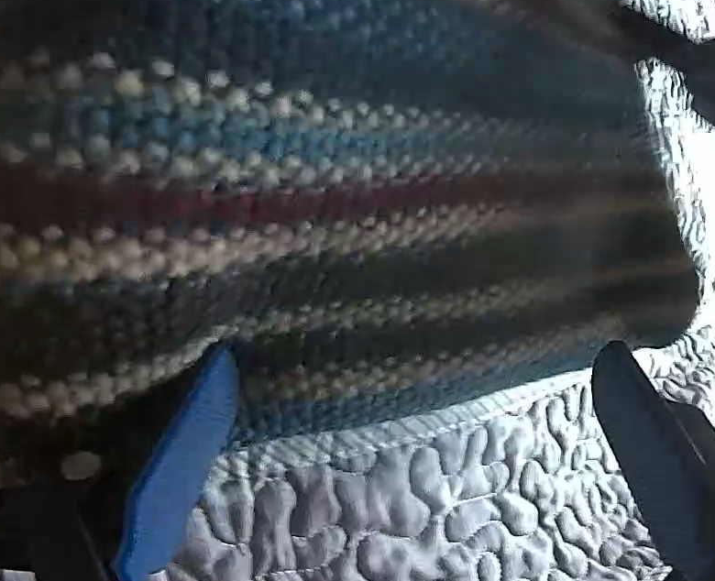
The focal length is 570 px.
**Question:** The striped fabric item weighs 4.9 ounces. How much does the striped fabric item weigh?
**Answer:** The striped fabric item weighs 4.9 ounces.

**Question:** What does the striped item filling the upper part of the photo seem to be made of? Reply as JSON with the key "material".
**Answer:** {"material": "woven or knitted fabric"}

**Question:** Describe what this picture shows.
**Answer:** A gripper with two fingers, one of them bright blue, is close to a striped, coarsely textured fabric item on a pale quilted cover.

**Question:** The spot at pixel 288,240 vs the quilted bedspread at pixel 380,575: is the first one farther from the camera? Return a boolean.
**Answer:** False

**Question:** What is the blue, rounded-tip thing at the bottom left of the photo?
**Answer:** It looks like one of the gripper's fingers.

